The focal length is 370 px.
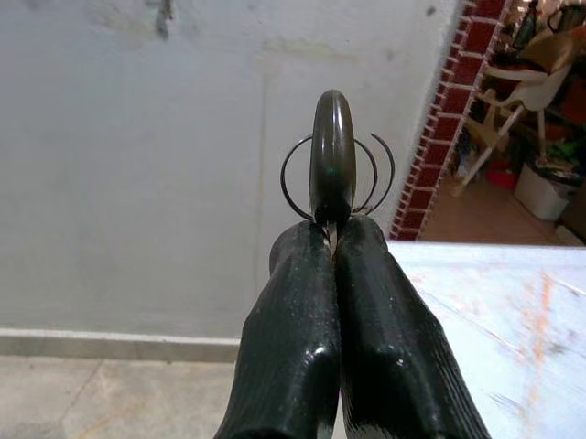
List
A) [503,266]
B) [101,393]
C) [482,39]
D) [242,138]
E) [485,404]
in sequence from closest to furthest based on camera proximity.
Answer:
[485,404] → [503,266] → [482,39] → [242,138] → [101,393]

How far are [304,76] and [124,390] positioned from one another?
0.84 metres

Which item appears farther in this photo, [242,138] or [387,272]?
[242,138]

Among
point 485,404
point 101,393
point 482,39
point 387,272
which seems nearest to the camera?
point 387,272

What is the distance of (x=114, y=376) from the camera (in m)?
0.92

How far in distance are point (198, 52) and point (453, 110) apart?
1.446ft

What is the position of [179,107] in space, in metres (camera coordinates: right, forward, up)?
(-0.198, 0.651, 0.186)

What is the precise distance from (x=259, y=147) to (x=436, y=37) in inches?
13.91

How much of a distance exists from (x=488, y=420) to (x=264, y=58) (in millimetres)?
577

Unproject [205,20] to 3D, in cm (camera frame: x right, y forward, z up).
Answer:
(-13.5, 58.1, 30.4)

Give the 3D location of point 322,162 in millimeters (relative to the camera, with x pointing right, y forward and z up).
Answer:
(8, 90, 12)

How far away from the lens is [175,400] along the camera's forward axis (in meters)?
0.89

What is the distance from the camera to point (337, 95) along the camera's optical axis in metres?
0.10

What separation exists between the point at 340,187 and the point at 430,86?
629 millimetres

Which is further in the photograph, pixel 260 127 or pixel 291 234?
pixel 260 127

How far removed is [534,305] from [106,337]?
3.030ft

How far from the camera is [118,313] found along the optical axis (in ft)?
2.88

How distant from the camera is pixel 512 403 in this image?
20.7 cm

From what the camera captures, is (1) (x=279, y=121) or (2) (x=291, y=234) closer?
(2) (x=291, y=234)

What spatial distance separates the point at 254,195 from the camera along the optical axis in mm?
747

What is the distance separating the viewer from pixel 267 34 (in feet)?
1.95

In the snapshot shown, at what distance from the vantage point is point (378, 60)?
0.62 meters

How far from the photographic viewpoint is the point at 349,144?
3.61 inches
